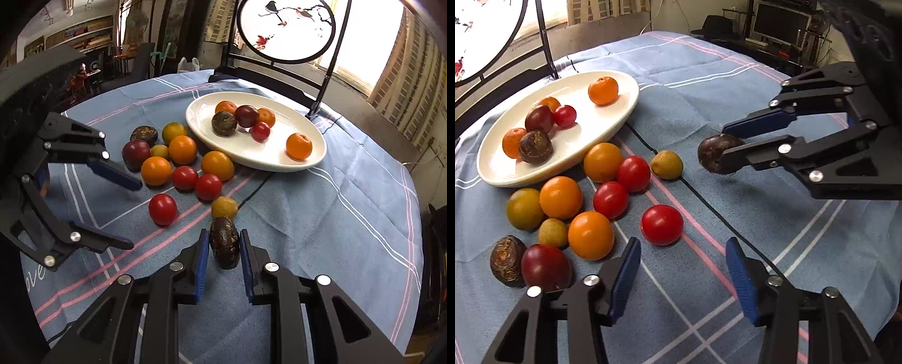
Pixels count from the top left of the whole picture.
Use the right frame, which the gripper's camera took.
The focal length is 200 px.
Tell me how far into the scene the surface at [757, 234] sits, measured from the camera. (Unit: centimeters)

14.8

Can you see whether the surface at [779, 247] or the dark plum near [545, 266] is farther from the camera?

surface at [779, 247]

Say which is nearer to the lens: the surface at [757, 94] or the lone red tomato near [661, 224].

lone red tomato near [661, 224]

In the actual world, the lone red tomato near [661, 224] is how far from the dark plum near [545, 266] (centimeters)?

8.6

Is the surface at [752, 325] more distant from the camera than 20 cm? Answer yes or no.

no

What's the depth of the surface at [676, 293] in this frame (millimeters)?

119

